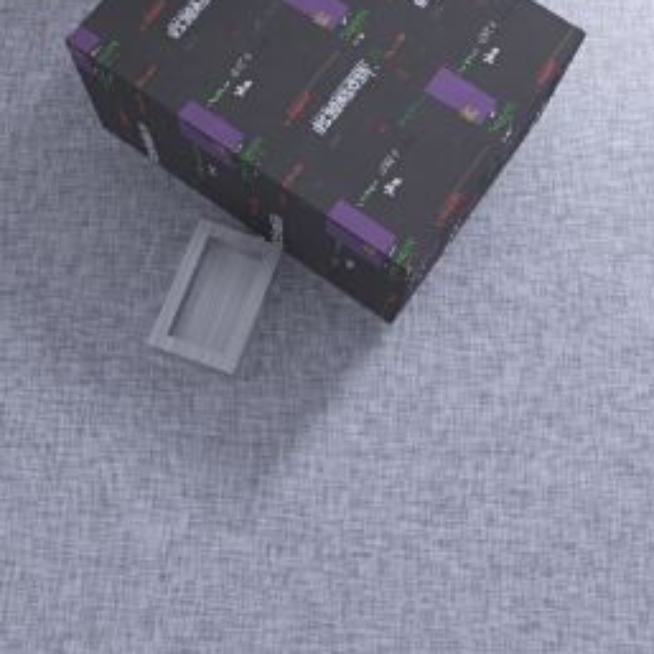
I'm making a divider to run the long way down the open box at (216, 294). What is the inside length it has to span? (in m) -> about 0.061 m
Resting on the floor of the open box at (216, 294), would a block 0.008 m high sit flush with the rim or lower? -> yes
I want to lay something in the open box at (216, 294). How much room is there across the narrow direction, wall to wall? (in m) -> about 0.033 m
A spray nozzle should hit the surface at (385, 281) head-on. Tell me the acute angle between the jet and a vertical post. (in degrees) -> about 90°
